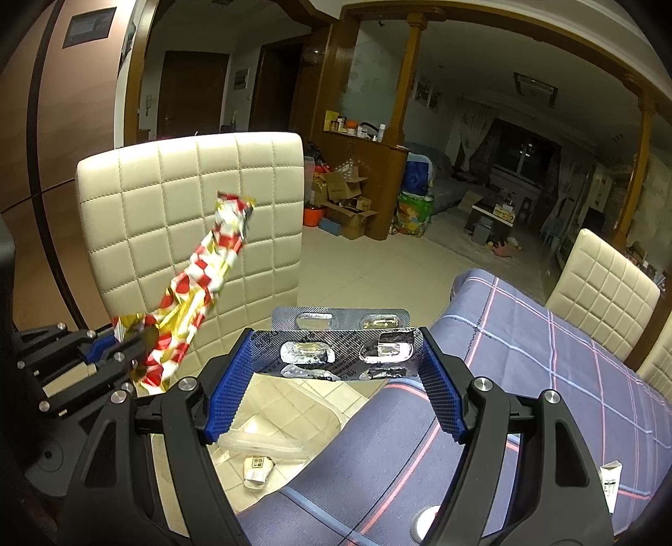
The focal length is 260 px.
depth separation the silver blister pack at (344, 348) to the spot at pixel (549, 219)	384.3 cm
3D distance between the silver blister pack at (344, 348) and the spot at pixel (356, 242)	221.4 cm
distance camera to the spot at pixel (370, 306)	158.4 cm
